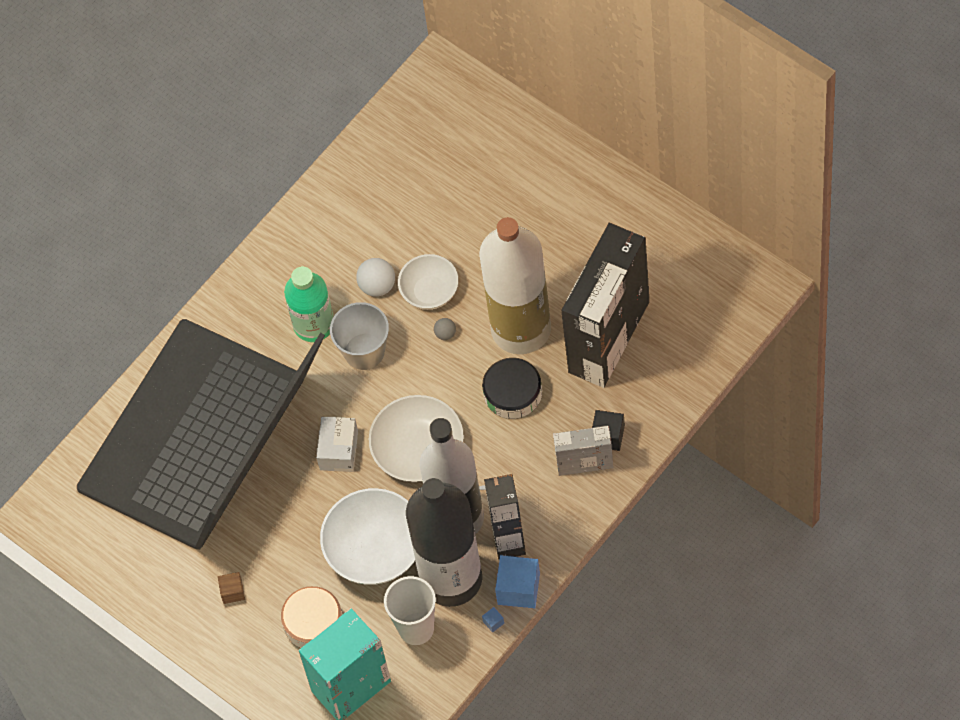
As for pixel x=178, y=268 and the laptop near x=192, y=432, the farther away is pixel x=178, y=268.
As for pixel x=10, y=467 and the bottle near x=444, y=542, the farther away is pixel x=10, y=467.
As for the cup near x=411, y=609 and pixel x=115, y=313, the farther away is pixel x=115, y=313.
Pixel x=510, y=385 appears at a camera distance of 5.17 m.
